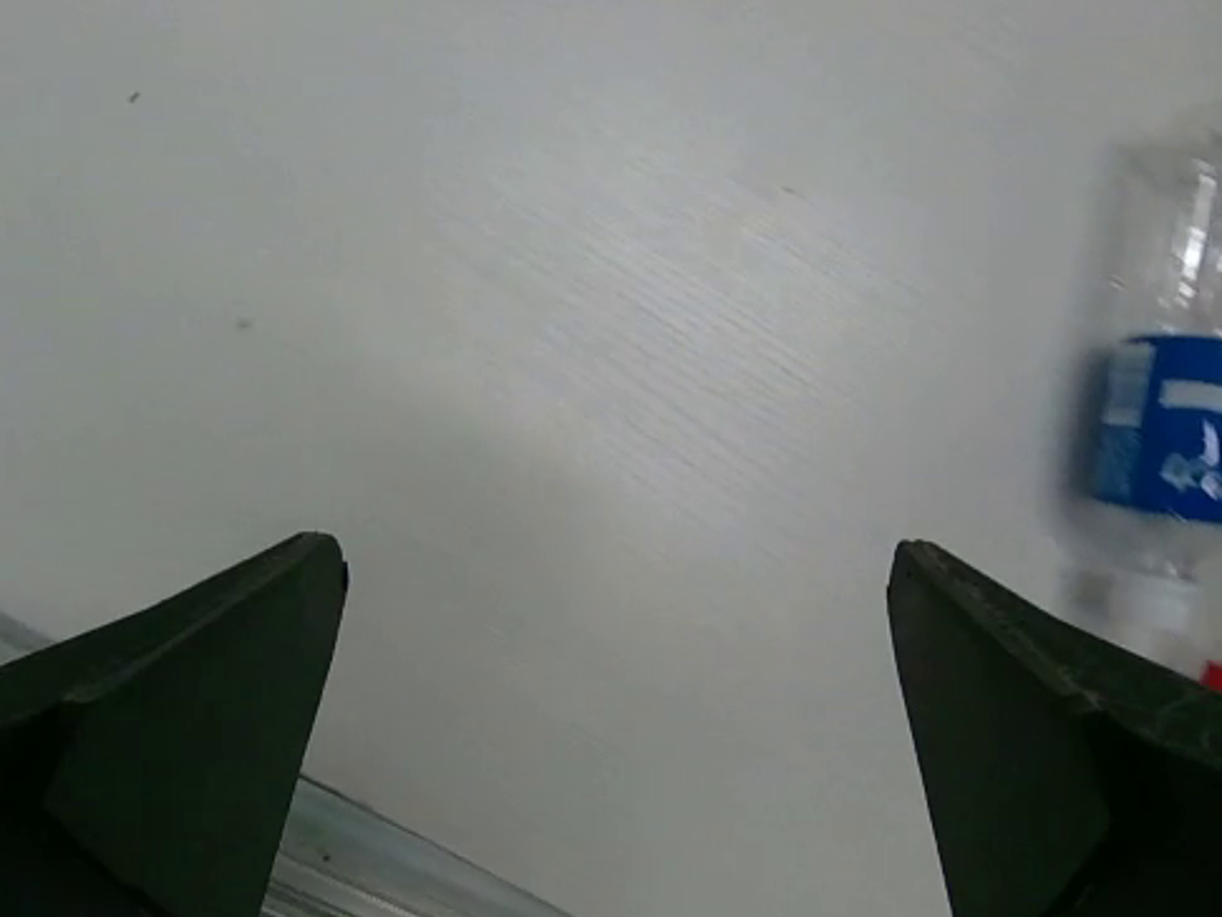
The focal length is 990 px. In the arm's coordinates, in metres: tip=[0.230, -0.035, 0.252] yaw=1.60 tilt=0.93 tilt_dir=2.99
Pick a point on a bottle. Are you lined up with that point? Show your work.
Bottle: at (1205, 288)
Where the gripper would land, going straight down: (495, 506)
Error right in the image ≈ 0.307 m
Error up in the image ≈ 0.093 m
Image right, in the arm's axes = (cos(yaw), sin(yaw)) = (cos(1.60), sin(1.60)) = (-0.029, 1.000)
Image up, in the arm's axes = (-sin(yaw), cos(yaw)) = (-1.000, -0.029)
Move = error right * image right + error up * image up = 0.307 * (-0.029, 1.000) + 0.093 * (-1.000, -0.029) = (-0.102, 0.304) m
Goal = tip + move = (0.230, -0.035) + (-0.102, 0.304) = (0.128, 0.269) m
Length of the move = sqrt((-0.102)^2 + 0.304^2) = 0.321 m
Lined up (within 0.02 m)? 0.321 >= 0.02, so no
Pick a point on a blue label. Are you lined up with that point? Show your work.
Blue label: at (1187, 432)
Where the gripper would land, going straight down: (495, 506)
Error right in the image ≈ 0.252 m
Error up in the image ≈ 0.028 m
Image right, in the arm's axes = (cos(yaw), sin(yaw)) = (cos(1.60), sin(1.60)) = (-0.029, 1.000)
Image up, in the arm's axes = (-sin(yaw), cos(yaw)) = (-1.000, -0.029)
Move = error right * image right + error up * image up = 0.252 * (-0.029, 1.000) + 0.028 * (-1.000, -0.029) = (-0.035, 0.251) m
Goal = tip + move = (0.230, -0.035) + (-0.035, 0.251) = (0.195, 0.216) m
Length of the move = sqrt((-0.035)^2 + 0.251^2) = 0.253 m
Lined up (within 0.02 m)? 0.253 >= 0.02, so no
